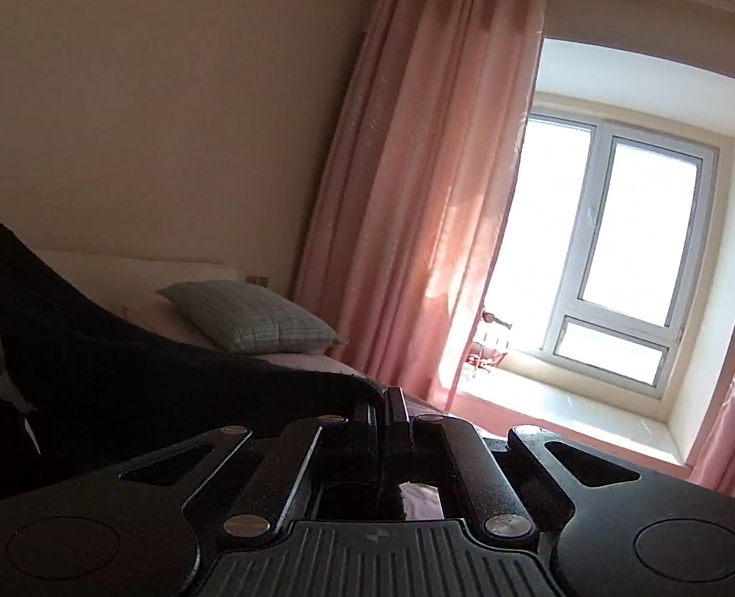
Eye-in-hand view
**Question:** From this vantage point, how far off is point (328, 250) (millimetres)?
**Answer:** Somewhere near 2224 millimetres.

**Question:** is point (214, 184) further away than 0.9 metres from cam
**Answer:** yes

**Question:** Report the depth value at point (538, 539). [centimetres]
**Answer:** Point (538, 539) sits about 6 centimetres away.

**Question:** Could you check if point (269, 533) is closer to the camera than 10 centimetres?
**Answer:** yes

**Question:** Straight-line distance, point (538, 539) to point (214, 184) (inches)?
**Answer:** Best guess: 72 inches.

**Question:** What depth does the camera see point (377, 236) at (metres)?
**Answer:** Around 2.08 metres.

